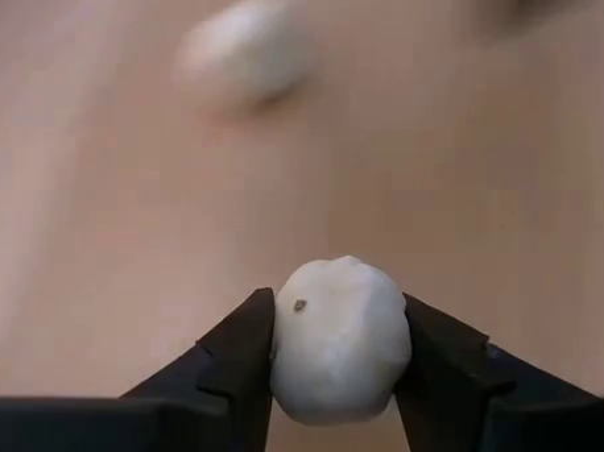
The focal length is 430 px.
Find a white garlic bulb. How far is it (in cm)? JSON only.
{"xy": [343, 347], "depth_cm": 7.8}
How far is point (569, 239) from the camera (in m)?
0.161
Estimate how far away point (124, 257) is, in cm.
14.4
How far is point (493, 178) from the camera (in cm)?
16.7
